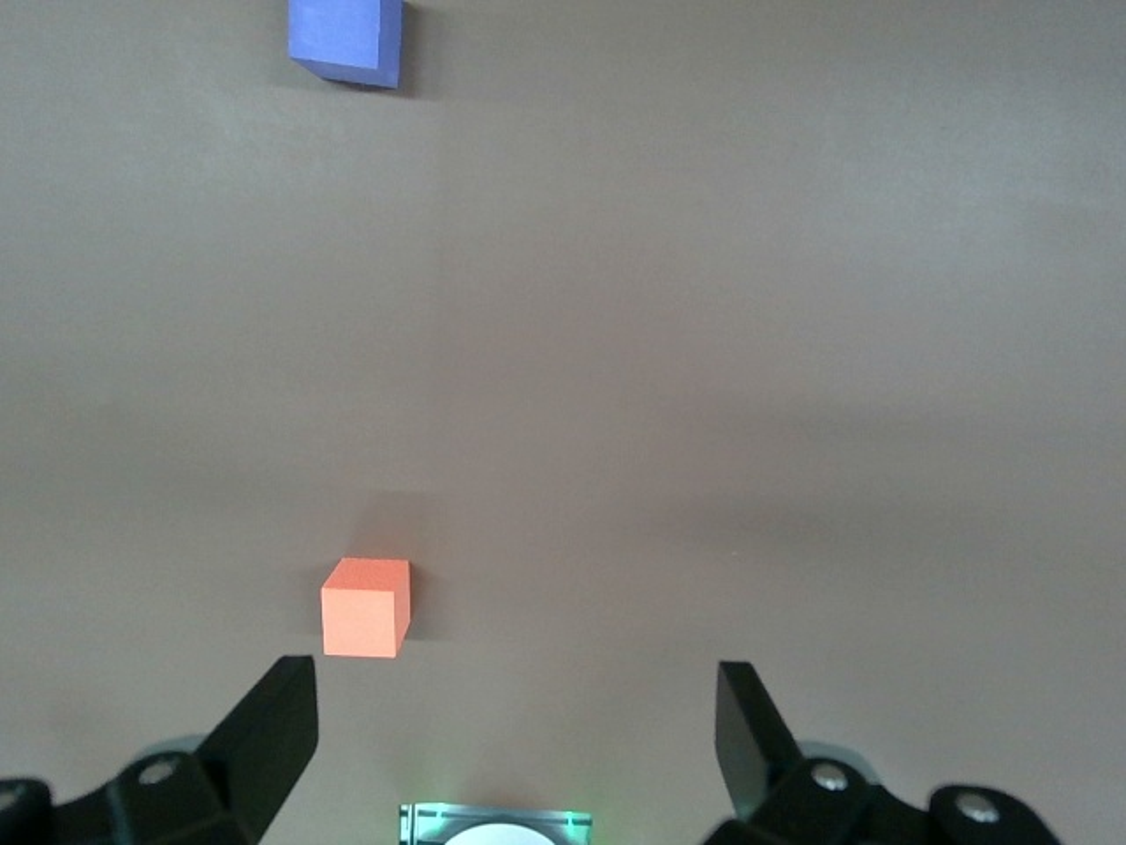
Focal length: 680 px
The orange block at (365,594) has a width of 7.1 centimetres.
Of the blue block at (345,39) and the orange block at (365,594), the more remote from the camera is the orange block.
